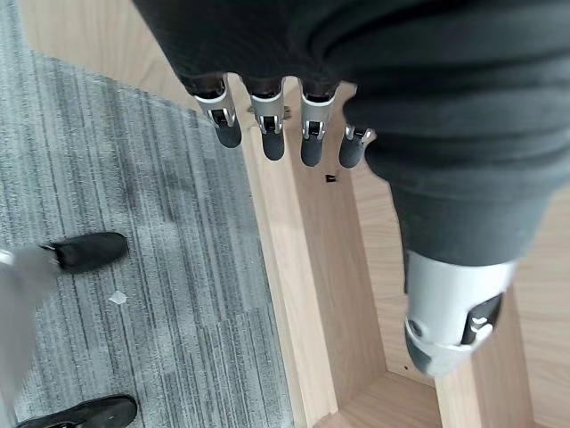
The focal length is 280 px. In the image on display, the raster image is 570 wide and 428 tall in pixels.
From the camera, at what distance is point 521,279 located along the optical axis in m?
0.576

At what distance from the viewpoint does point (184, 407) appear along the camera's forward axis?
22.99 inches

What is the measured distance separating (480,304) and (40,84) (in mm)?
726

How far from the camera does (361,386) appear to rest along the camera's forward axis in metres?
0.784

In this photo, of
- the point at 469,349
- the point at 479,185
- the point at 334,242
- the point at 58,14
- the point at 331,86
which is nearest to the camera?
the point at 479,185

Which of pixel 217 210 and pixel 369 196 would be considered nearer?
pixel 217 210

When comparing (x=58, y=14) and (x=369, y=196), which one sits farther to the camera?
(x=369, y=196)

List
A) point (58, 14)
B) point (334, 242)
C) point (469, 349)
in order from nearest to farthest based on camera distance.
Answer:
point (469, 349) < point (58, 14) < point (334, 242)

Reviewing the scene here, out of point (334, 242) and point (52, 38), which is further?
point (334, 242)

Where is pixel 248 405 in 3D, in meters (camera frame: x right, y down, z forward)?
(-0.102, 0.421, 0.666)

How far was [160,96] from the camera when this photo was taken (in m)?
0.586

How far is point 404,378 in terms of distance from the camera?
80.6cm

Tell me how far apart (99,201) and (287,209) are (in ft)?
1.324

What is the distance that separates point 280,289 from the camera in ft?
2.257

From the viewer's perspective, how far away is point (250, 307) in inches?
27.50

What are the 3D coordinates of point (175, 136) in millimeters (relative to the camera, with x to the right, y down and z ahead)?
(-262, -210, 636)

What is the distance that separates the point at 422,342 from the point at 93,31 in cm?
58.8

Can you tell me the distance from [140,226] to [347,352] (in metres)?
0.615

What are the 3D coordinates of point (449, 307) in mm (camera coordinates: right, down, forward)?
(39, 19, 68)

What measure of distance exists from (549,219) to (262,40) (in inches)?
26.84

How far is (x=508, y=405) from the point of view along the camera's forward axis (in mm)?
484

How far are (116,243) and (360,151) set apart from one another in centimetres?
53.1

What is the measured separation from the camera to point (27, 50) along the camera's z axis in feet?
1.634
